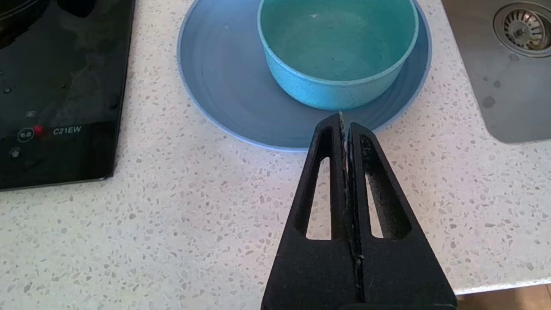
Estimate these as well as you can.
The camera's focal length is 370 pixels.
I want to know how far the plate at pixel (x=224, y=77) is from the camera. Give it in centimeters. 29.4cm
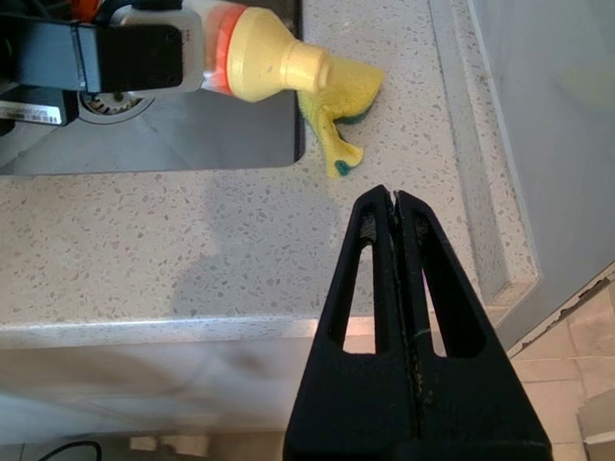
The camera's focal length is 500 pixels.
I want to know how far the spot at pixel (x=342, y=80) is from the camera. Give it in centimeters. 32.5cm
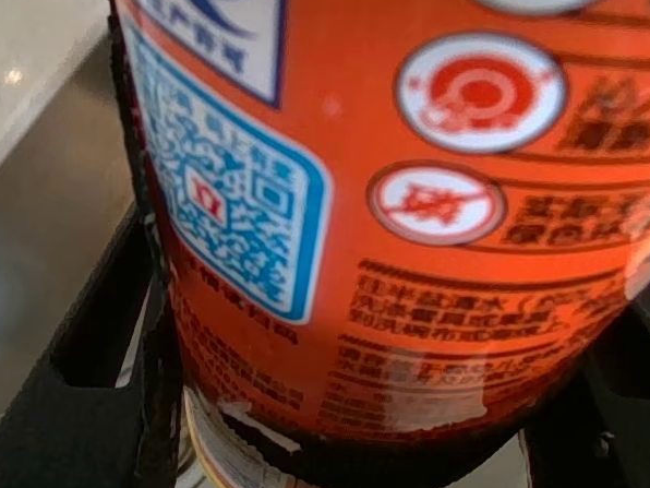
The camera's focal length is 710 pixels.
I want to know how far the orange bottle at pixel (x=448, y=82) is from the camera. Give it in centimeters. 4.9cm
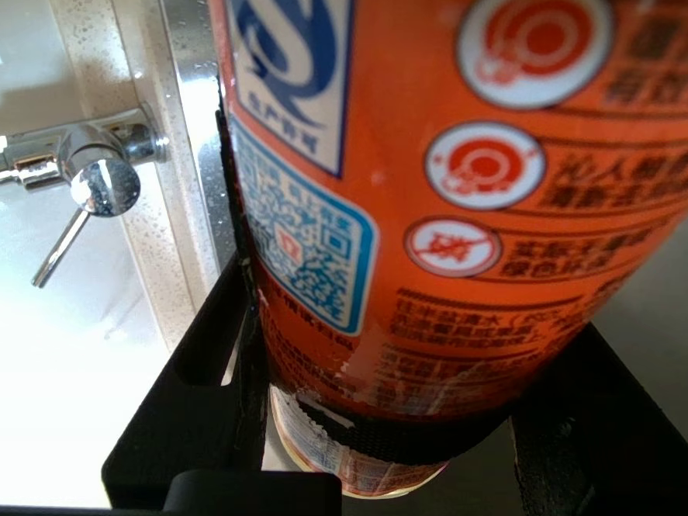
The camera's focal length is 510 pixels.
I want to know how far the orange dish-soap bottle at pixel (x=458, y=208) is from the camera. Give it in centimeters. 5.3cm
